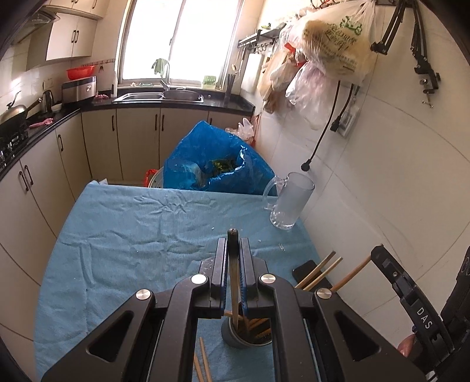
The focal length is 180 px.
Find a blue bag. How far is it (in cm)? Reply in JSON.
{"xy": [208, 149], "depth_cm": 75.1}
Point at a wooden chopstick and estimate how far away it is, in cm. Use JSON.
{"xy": [337, 287], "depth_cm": 16.3}
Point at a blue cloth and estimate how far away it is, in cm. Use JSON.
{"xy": [123, 240], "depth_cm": 35.4}
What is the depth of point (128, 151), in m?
1.29
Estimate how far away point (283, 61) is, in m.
0.68
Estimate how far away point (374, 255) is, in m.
0.13
